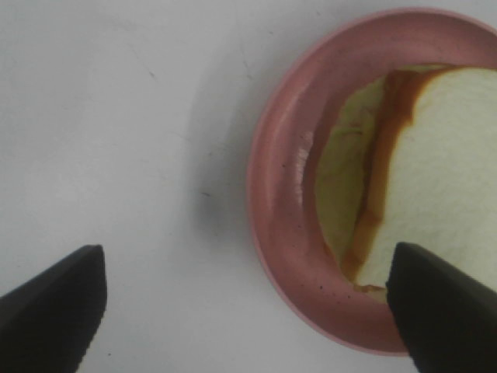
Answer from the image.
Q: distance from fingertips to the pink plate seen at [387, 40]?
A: 18.4 cm
